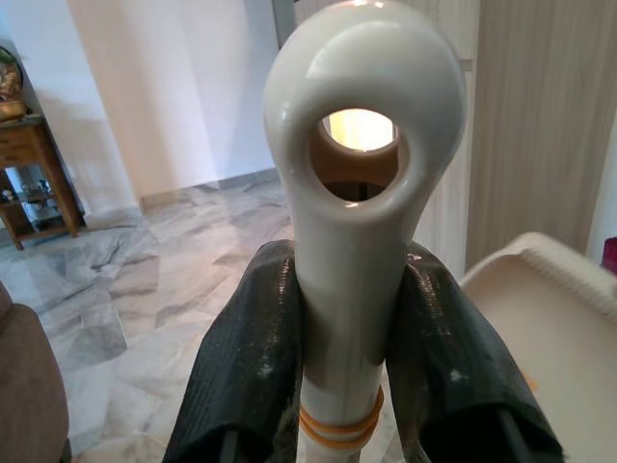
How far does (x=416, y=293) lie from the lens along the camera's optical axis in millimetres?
75

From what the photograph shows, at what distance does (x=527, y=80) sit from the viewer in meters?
0.889

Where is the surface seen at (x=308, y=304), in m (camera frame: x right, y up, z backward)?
(-0.001, -0.014, -0.075)

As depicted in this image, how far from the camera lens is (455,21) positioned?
2.922ft

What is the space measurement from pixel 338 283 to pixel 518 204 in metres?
1.104

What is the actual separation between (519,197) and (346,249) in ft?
3.611

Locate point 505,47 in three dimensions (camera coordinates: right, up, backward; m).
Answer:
(0.415, 0.392, -0.844)

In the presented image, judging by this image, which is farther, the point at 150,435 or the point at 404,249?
the point at 150,435

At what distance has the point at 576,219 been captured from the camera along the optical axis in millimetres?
1126

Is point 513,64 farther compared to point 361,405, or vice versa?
point 513,64

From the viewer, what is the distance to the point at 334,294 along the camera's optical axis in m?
0.070

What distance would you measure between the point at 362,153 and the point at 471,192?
987 millimetres

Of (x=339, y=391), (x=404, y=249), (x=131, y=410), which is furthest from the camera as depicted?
(x=131, y=410)

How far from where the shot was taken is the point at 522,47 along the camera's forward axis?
2.803 feet

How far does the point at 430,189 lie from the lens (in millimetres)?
64

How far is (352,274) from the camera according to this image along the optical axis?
0.216 ft

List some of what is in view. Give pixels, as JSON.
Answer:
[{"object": "brush handle", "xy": [362, 193]}]

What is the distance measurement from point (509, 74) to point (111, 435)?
1308mm
